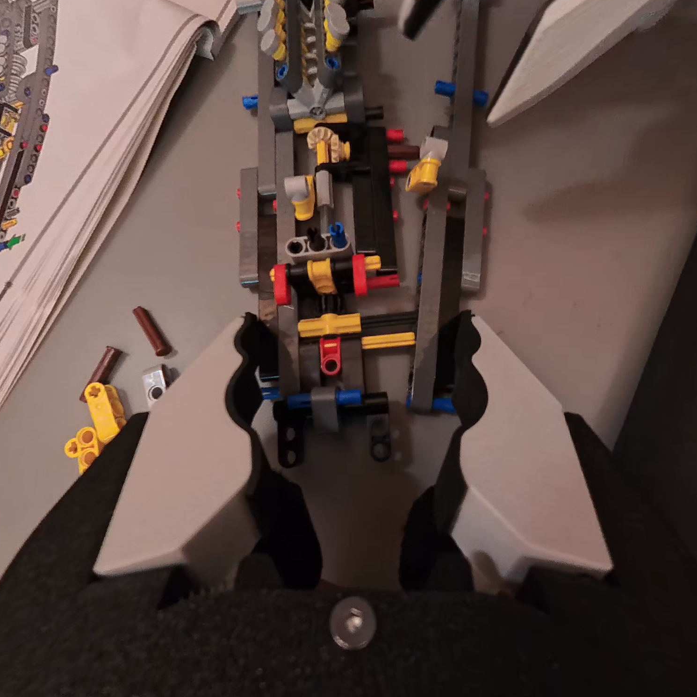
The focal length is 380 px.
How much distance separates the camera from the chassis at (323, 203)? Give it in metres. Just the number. 0.155
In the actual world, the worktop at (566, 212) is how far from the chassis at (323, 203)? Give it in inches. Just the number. 4.1
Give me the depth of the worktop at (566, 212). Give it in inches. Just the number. 6.3
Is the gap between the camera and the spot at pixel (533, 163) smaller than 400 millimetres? Yep
